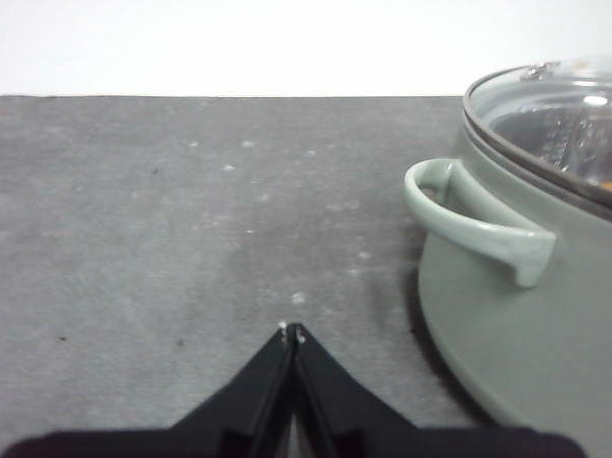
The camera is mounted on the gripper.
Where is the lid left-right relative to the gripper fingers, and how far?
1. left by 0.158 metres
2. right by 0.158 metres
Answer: 2
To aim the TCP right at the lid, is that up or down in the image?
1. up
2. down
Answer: 1
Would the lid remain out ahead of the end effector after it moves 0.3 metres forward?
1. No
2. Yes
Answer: 1
